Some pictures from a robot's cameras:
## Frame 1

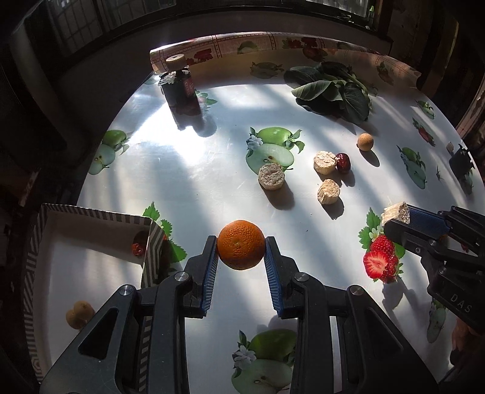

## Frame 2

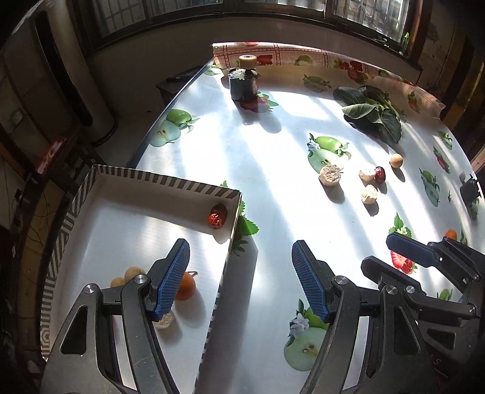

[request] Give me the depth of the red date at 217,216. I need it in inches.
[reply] Depth: 7.9 inches.
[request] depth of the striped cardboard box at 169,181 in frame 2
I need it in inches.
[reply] It's roughly 8.1 inches from the lens.
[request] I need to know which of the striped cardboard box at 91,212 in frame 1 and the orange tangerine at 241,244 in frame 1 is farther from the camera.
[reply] The striped cardboard box is the farther one.
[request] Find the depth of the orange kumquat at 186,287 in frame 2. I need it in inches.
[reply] That's 6.1 inches.
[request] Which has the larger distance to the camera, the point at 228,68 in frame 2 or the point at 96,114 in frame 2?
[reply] The point at 96,114 in frame 2 is the more distant one.
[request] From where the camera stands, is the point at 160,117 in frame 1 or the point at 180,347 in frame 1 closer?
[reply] The point at 180,347 in frame 1, by the look of it.
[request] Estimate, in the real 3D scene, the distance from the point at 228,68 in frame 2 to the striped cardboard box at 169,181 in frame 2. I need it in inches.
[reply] The distance is about 10.7 inches.
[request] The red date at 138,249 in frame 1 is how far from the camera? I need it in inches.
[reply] It's 6.5 inches away.
